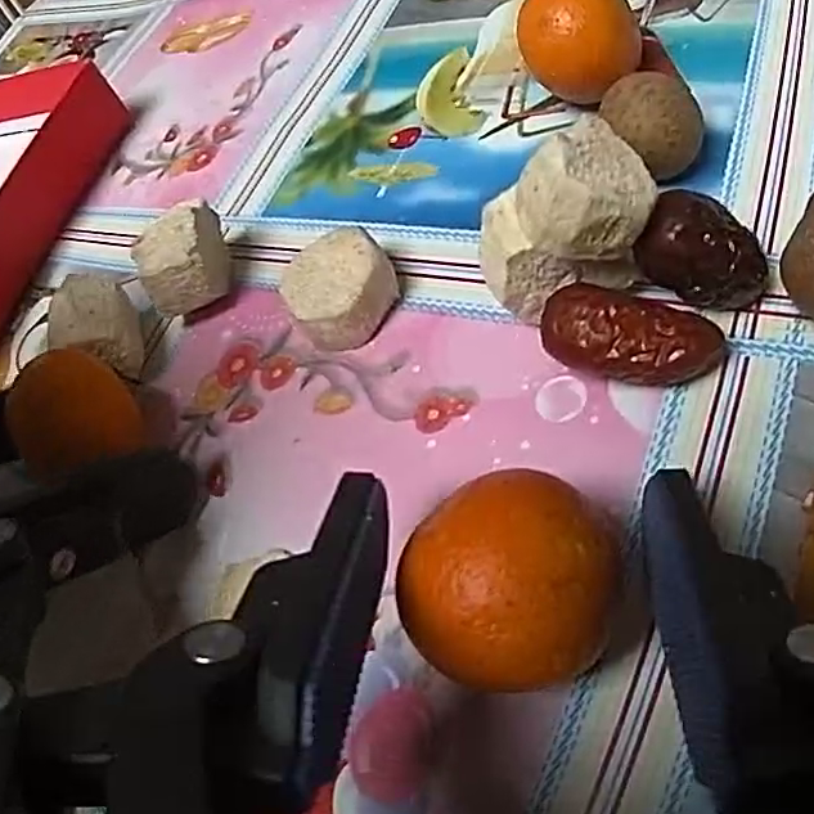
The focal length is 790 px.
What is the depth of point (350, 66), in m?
0.243
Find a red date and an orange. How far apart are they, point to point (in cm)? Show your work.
Red date: at (593, 328), depth: about 13.7 cm
Orange: at (507, 578), depth: about 9.6 cm
Offset across the image: about 3.4 cm
Depth offset = 13.7 - 9.6 = 4.1 cm
Distance = sqrt(offset across the image^2 + depth offset^2) = sqrt(3.4^2 + 4.1^2) = 5.3 cm
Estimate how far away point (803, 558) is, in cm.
11.4
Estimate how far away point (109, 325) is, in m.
0.178
